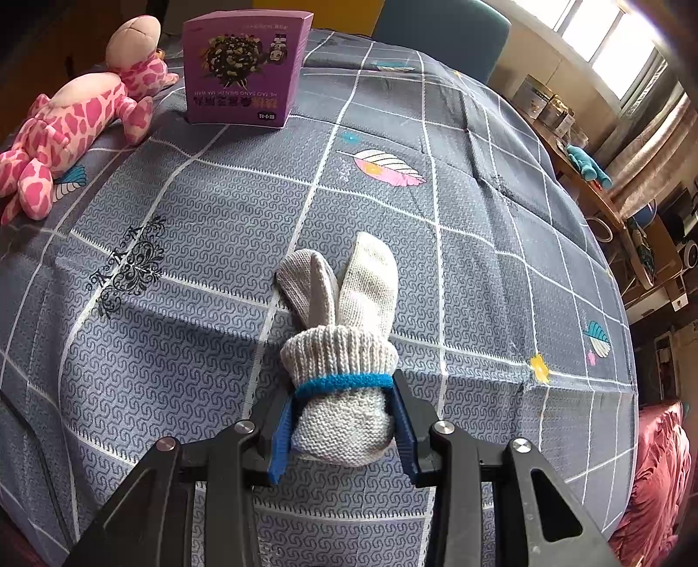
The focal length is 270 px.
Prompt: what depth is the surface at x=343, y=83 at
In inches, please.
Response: Estimated at 12.0 in.

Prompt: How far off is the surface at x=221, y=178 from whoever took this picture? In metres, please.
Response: The camera is 0.169 m from the surface at x=221, y=178.

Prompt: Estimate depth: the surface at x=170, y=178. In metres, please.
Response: 0.153 m, roughly.

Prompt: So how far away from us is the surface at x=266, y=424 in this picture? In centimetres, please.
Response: Depth: 7.9 cm.

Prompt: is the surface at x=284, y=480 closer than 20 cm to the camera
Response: Yes

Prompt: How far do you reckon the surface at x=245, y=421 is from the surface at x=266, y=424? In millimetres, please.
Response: About 8 mm.

